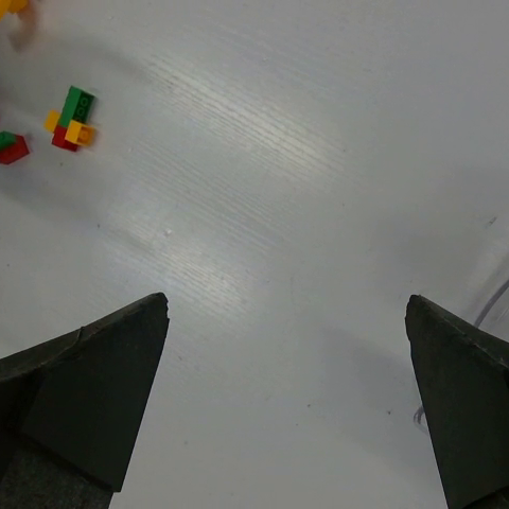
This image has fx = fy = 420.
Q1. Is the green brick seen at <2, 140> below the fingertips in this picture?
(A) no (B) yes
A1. (A)

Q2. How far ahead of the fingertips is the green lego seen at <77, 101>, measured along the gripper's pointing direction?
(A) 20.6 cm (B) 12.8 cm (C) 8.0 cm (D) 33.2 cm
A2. (A)

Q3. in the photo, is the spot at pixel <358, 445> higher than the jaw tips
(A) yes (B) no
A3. (B)

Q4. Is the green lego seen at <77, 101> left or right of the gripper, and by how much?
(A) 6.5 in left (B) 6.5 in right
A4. (A)

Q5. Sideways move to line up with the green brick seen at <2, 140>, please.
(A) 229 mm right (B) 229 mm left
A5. (B)

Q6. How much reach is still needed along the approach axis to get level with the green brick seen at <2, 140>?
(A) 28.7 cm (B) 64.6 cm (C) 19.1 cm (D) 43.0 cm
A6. (C)

